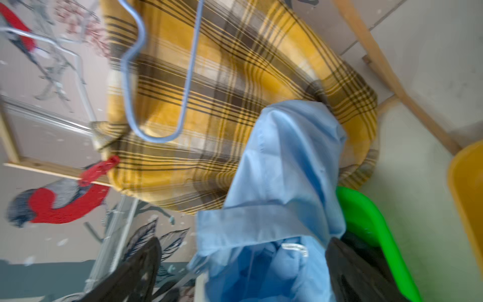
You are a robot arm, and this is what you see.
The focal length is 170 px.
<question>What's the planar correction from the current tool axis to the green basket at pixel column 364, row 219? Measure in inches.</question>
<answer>In the end effector's frame, pointing the fingers straight at the green basket at pixel column 364, row 219 calls for a shift of 7.4 inches to the right and 4.8 inches down.</answer>
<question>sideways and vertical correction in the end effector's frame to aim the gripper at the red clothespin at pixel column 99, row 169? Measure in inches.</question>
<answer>You'd move 8.6 inches to the left and 2.0 inches down.</answer>
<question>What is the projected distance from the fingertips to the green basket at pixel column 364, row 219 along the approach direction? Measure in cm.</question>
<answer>12.9 centimeters ahead.</answer>
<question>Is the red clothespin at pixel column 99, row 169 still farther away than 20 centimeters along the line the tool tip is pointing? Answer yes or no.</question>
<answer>no</answer>
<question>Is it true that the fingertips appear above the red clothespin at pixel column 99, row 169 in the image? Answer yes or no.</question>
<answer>No.</answer>
